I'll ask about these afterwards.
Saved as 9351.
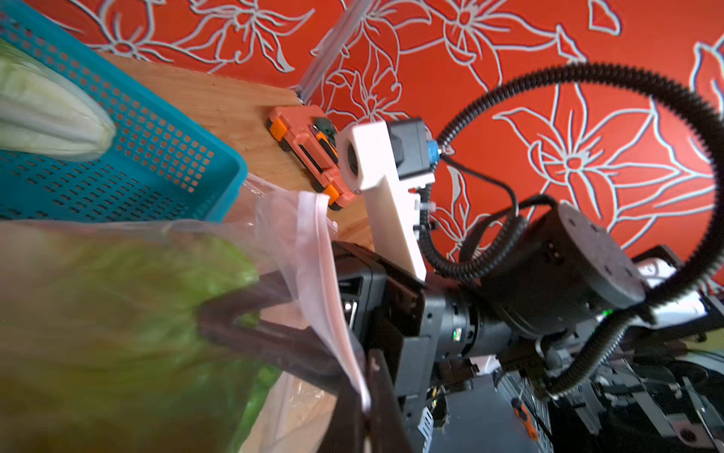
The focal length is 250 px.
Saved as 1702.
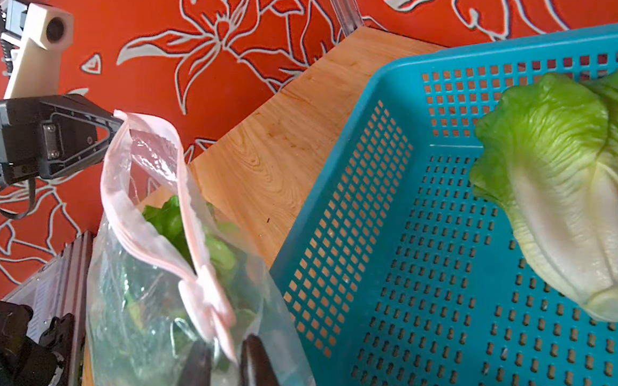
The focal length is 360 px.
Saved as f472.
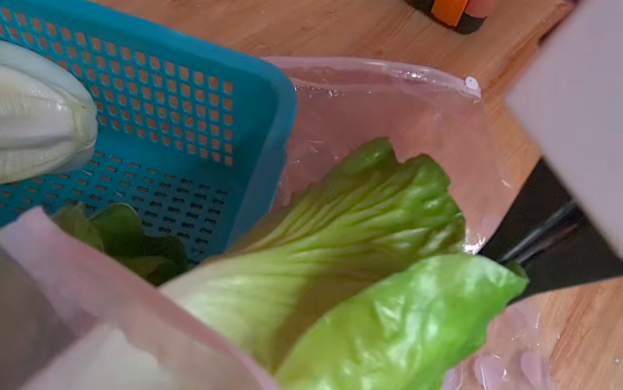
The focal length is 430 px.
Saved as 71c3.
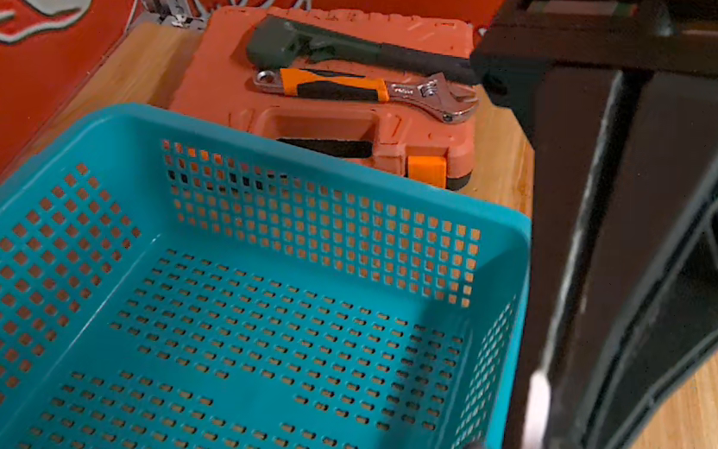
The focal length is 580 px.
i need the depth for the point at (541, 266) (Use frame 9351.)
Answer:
14.6cm
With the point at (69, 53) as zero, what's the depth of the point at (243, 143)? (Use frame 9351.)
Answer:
24.8cm
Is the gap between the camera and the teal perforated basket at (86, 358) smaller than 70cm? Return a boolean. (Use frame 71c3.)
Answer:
true
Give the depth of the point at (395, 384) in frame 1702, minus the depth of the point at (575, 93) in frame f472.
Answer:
27.2cm
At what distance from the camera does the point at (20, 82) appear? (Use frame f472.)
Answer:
30.9cm
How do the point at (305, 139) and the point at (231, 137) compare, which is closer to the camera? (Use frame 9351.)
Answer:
the point at (231, 137)
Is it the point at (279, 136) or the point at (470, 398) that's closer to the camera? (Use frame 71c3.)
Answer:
the point at (470, 398)
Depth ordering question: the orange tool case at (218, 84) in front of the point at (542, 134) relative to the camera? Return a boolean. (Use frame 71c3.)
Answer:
false
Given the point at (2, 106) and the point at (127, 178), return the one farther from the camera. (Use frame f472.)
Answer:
the point at (127, 178)
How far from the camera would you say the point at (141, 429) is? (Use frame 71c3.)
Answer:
46.5cm
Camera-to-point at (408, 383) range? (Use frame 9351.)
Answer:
13.7cm
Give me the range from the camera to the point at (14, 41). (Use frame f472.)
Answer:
34.0cm
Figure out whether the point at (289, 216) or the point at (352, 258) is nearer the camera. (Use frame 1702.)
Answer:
the point at (352, 258)
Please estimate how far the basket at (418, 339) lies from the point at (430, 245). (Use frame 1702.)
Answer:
9.2cm
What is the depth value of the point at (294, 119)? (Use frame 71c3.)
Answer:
54.7cm
